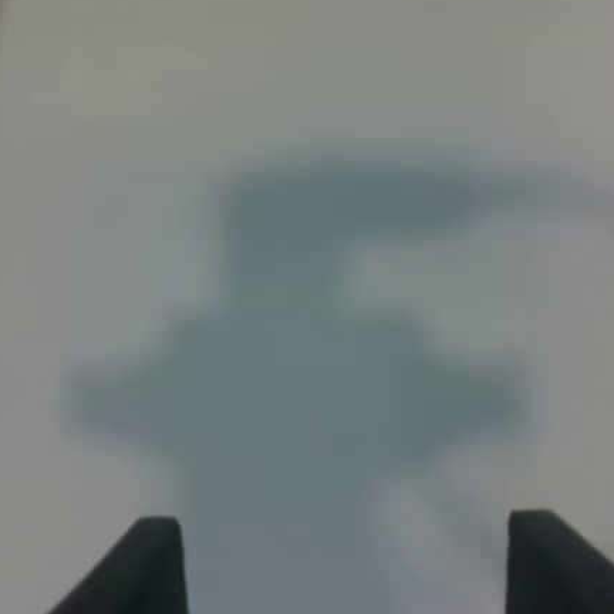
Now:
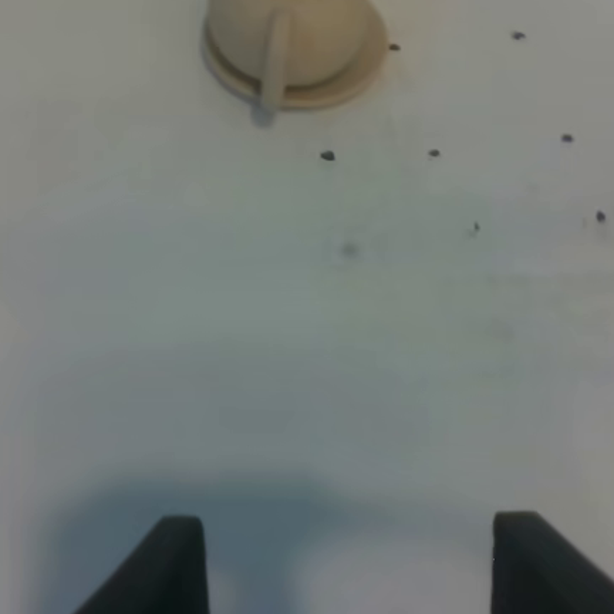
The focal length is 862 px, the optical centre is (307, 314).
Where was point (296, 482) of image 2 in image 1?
out of view
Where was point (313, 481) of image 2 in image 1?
out of view
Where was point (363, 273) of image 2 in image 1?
out of view
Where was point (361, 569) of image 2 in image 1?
out of view
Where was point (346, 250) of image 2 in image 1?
out of view
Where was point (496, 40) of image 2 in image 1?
out of view
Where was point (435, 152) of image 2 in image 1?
out of view
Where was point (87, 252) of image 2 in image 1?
out of view
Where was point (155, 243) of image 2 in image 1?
out of view
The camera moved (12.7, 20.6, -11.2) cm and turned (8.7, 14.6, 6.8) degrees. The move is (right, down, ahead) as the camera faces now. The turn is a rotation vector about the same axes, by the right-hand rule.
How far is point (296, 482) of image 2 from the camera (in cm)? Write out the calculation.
Match in image 1: out of view, so can't triangulate
Estimated depth ≈ 32.3 cm
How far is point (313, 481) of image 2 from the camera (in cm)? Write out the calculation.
Match in image 1: out of view, so can't triangulate
Estimated depth ≈ 32.4 cm
